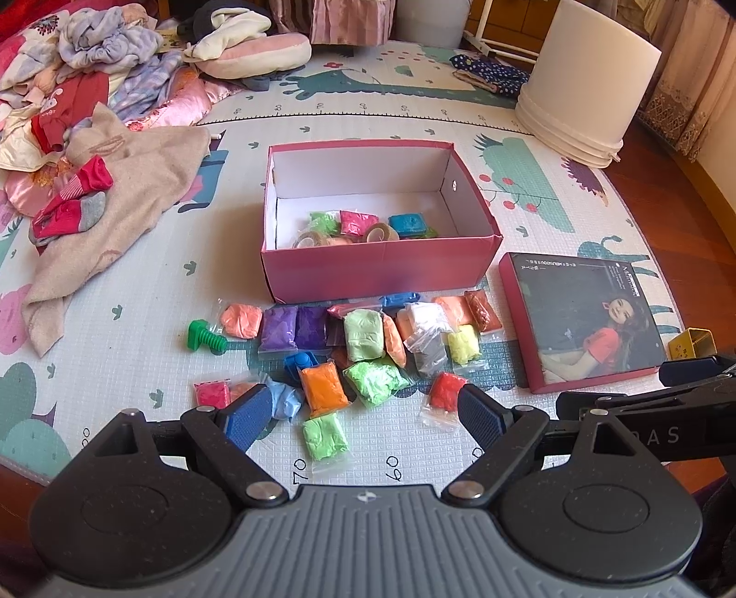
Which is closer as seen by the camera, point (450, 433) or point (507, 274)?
point (450, 433)

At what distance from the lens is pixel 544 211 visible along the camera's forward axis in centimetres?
58.4

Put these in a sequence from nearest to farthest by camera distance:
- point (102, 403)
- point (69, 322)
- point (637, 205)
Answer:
1. point (102, 403)
2. point (69, 322)
3. point (637, 205)

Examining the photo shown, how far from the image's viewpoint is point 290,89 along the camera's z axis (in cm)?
76.6

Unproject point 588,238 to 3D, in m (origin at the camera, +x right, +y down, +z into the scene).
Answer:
(0.436, -0.132, 0.563)

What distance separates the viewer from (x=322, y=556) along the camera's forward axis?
44 mm

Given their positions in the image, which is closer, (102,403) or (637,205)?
(102,403)

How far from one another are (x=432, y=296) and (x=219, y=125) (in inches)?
24.47

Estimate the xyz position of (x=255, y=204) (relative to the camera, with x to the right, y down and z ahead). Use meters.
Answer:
(-0.181, -0.170, 0.535)

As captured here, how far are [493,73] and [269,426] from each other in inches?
46.83

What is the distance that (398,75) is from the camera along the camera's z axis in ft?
2.809

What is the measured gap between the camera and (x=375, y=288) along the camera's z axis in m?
0.439

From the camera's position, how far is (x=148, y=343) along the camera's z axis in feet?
1.308

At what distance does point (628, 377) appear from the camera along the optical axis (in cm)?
40.5

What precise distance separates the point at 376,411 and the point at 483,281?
247 millimetres

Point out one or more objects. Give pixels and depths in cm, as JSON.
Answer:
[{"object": "green toy bolt", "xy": [207, 337], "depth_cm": 39.1}, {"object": "box lid", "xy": [582, 318], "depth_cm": 42.7}, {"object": "red packet", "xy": [446, 391], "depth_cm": 38.6}, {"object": "light green packet", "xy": [324, 435], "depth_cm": 35.2}, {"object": "white bucket", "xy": [589, 83], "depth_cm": 54.7}, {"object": "pink open box", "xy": [382, 269], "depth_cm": 40.5}]

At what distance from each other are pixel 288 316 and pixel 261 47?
0.735 meters

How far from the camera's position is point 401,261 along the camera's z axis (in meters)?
0.396
